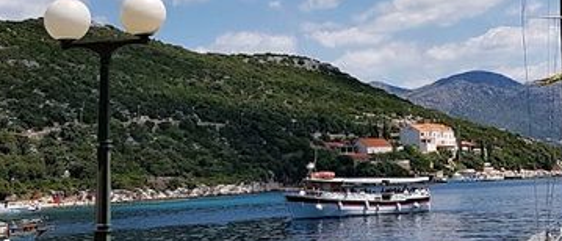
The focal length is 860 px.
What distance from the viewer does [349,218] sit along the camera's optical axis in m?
77.1

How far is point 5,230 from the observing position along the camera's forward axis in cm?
5305

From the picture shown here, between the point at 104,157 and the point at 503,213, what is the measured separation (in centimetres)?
6667

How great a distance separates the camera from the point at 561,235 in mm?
19945

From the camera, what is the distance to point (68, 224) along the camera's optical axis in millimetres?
79063

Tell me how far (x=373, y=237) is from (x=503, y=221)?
1153 cm

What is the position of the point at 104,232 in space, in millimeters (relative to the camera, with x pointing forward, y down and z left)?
(6895, 888, 1393)

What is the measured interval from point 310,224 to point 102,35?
65.1m

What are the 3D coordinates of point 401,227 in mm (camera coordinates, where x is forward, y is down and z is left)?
(63040, 7940, -8932)

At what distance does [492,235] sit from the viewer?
167 feet

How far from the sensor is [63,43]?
738 centimetres

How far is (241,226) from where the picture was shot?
2777 inches

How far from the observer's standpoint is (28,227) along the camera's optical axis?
5528 centimetres

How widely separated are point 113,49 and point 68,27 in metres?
0.40

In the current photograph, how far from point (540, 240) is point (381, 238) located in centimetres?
3285

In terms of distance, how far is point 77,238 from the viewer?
62.2m

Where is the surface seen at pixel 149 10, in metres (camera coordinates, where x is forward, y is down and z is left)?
(7.05, -0.88, 1.05)
